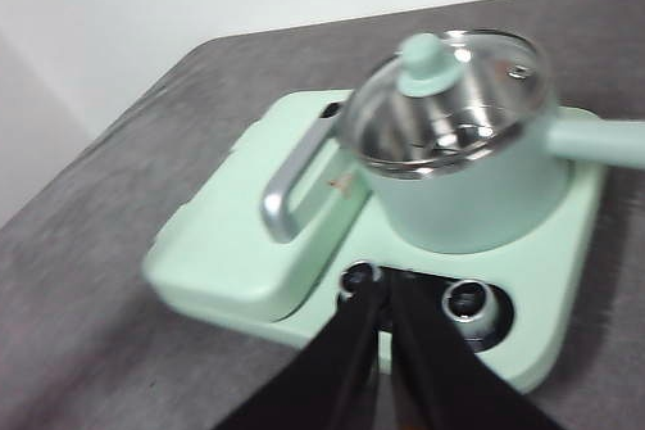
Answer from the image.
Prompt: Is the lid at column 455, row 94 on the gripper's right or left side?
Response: Pretty sure it's right.

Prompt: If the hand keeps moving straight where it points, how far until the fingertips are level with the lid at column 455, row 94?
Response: Estimated 28.4 cm.

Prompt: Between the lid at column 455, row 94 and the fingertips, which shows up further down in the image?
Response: In the image, the fingertips appear further down.

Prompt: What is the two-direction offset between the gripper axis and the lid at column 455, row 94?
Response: It's 5.1 cm to the right and 3.2 cm down in the gripper's frame.

